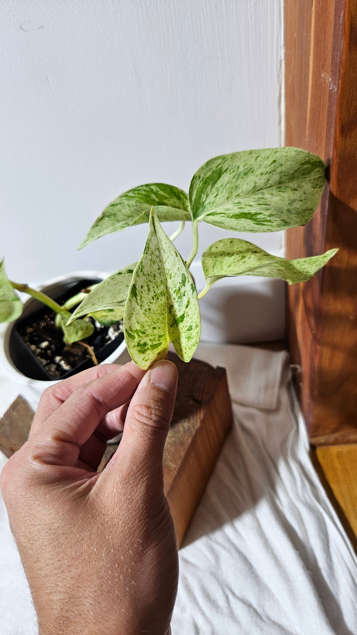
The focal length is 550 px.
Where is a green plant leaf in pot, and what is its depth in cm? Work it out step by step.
Position in the image: (160, 303)
Opposite edges: (153, 209), (161, 359)
Span in the image = √((161 - 153)² + (359 - 209)²) = 150 px
Physical span ≈ 7.6 cm
Distance = focal length · physical span / span in the image = 550 · 7.6 / 150 = 27.9 cm
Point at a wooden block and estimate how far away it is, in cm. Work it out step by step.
Position in the image: (194, 437)
Opposite edges: (179, 546), (205, 363)
Span in the image = √((205 - 179)² + (546 - 363)²) = 185 px
Physical span ≈ 16.1 cm
Distance = focal length · physical span / span in the image = 550 · 16.1 / 185 = 47.9 cm
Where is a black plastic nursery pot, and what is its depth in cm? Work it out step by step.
Position in the image: (49, 343)
Opposite edges: (10, 352), (122, 328)
Span in the image = √((122 - 10)² + (352 - 328)²) = 115 px
Physical span ≈ 9.8 cm
Distance = focal length · physical span / span in the image = 550 · 9.8 / 115 = 46.9 cm
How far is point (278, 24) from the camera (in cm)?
40.4
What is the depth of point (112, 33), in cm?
40.8
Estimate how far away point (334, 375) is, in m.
0.436
